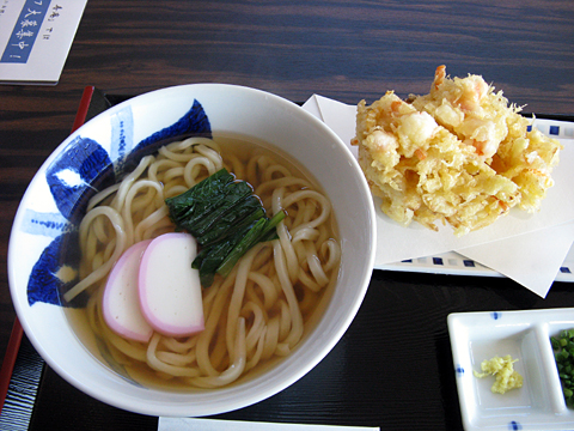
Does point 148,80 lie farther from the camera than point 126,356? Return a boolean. true
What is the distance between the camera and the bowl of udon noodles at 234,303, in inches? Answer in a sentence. The distance from the camera to the bowl of udon noodles at 234,303 is 10.6 inches.
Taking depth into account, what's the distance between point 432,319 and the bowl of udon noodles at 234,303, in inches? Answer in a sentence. The direct distance between point 432,319 and the bowl of udon noodles at 234,303 works out to 4.6 inches.
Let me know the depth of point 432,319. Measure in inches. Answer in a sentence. Point 432,319 lies at roughly 11.3 inches from the camera.
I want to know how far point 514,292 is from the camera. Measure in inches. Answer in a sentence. The estimated depth of point 514,292 from the camera is 11.7 inches.
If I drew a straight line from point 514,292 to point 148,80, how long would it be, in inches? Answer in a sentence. The distance of point 514,292 from point 148,80 is about 12.2 inches.
